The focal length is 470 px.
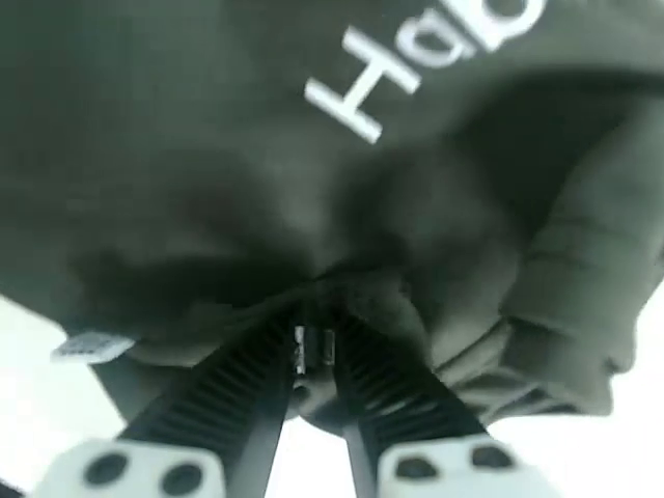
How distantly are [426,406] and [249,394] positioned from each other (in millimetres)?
35

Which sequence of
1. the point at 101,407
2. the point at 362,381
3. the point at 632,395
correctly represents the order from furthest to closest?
the point at 101,407, the point at 632,395, the point at 362,381

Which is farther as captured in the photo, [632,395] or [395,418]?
[632,395]

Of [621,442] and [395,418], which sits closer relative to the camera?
[395,418]

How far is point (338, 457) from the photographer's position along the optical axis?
0.196 metres

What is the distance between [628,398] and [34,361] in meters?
0.220

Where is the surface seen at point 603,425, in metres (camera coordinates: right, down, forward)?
(0.096, 0.065, 0.173)

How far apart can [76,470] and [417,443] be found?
5.4 cm

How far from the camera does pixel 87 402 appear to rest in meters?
0.192

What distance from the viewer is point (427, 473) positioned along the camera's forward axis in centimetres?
7.4

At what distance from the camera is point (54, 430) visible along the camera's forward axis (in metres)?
0.203

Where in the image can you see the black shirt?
[206,156]

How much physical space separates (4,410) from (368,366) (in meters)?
0.184

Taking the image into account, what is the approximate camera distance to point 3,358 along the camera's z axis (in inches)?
7.17

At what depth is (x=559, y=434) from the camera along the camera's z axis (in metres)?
0.178

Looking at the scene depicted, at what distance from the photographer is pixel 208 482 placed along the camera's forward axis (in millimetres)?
70

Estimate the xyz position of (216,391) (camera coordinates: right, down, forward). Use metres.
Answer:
(-0.025, 0.028, 0.094)

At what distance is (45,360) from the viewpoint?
0.180 meters
